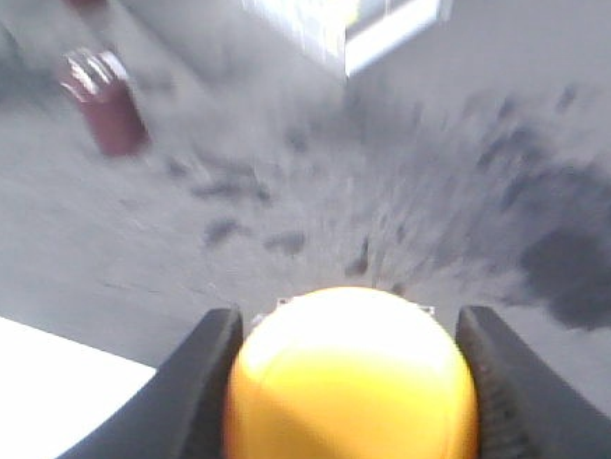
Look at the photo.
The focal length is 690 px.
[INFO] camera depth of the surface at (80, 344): 0.331 m
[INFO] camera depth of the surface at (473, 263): 0.338 m
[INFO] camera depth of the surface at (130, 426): 0.083 m
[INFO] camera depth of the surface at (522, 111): 0.399 m
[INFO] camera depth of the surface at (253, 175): 0.384 m
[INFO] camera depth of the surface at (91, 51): 0.462 m
